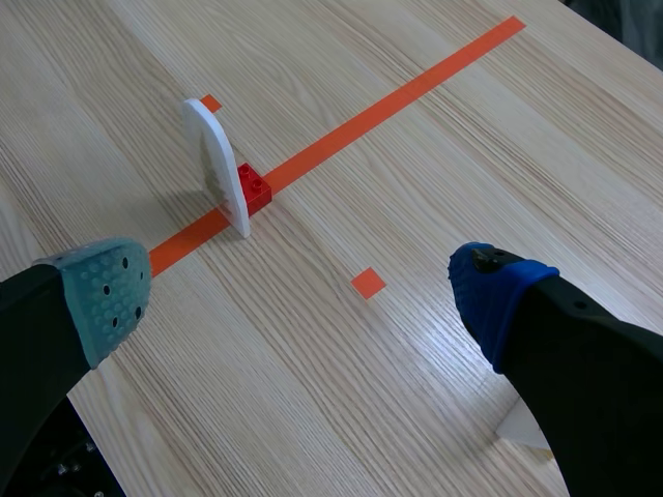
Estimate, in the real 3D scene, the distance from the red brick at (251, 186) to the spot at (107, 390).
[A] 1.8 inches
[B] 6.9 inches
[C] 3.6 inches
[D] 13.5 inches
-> B
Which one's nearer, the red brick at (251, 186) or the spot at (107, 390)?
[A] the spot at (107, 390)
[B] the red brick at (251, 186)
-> A
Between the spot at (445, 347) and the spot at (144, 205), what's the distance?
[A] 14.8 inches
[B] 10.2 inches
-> B
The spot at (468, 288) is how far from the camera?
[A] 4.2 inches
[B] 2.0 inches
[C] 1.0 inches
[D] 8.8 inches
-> A
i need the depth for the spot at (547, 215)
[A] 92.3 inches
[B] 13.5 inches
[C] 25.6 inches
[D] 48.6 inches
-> B
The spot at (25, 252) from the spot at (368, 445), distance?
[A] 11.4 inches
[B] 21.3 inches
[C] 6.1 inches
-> A
